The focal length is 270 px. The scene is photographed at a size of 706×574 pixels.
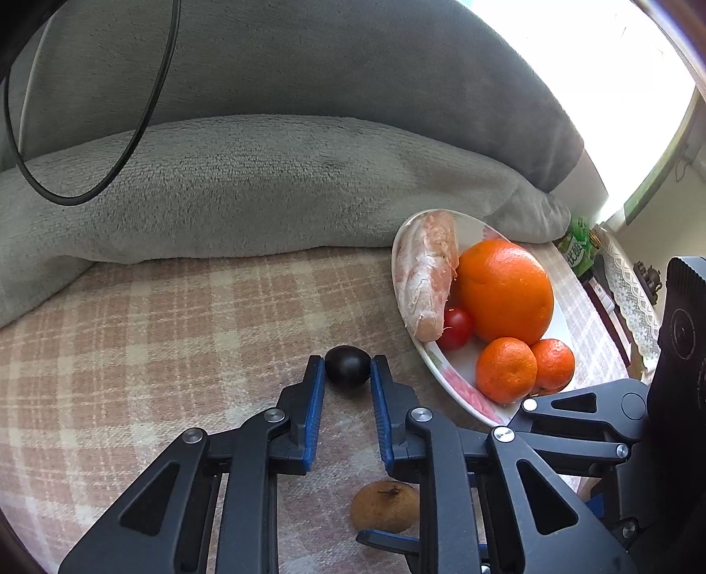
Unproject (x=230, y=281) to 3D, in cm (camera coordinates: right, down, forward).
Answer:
(-6.5, -0.6, 14.2)

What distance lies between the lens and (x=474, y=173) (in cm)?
21.1

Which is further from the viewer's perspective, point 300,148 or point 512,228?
point 512,228

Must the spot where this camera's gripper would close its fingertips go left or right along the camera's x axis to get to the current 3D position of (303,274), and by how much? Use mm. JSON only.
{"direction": "left", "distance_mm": 26}

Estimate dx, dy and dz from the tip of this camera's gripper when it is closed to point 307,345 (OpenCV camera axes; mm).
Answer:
(-20, -7, 8)

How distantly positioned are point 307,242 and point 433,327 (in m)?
0.092

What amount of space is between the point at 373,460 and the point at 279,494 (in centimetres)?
4.8

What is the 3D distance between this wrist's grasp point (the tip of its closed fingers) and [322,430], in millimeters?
35

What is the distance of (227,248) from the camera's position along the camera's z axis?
140mm

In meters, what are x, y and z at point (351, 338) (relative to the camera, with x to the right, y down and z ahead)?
(0.002, 0.026, 0.149)

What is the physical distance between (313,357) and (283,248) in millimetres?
71

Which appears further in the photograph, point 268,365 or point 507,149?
point 507,149

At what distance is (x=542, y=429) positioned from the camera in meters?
0.085

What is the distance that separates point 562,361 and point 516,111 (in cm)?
23.5

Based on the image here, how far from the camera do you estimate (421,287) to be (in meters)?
0.112

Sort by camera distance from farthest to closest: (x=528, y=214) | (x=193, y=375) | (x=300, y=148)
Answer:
(x=528, y=214)
(x=300, y=148)
(x=193, y=375)

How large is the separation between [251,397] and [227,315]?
44 mm

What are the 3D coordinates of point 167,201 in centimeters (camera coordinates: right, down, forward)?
(-8.2, -4.2, 9.9)

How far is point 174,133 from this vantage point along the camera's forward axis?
9.7cm

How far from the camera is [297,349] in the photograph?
0.135m

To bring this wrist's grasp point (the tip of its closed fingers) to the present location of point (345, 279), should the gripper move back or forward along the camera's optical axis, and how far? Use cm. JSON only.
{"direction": "forward", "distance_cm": 4.2}

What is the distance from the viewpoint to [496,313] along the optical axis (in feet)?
0.452

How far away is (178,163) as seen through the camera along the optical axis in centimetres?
9.6

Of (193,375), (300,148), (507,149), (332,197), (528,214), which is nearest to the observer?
(193,375)

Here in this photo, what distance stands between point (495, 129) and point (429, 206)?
121 mm

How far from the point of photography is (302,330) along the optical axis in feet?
0.466

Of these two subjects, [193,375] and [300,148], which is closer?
[193,375]
